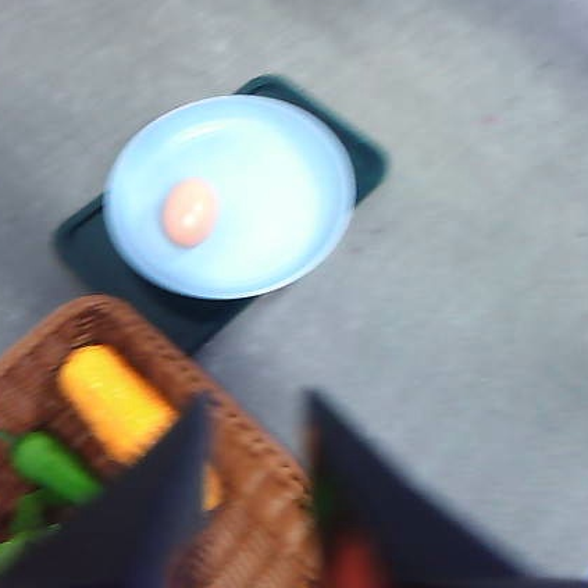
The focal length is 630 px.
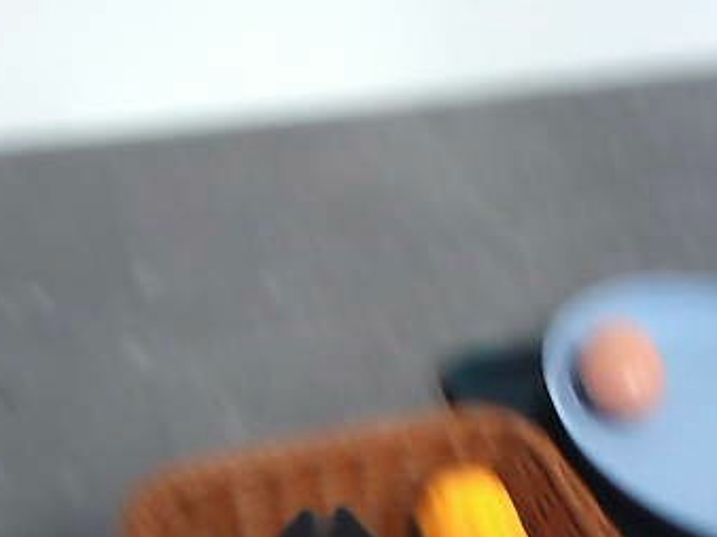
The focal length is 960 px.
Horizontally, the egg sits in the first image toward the left.
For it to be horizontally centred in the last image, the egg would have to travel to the left.
